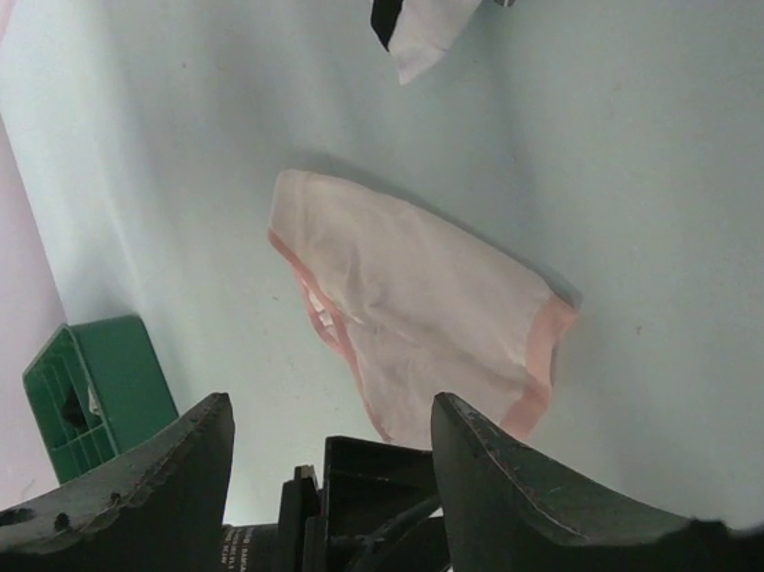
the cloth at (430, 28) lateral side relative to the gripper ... right
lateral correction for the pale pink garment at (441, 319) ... right
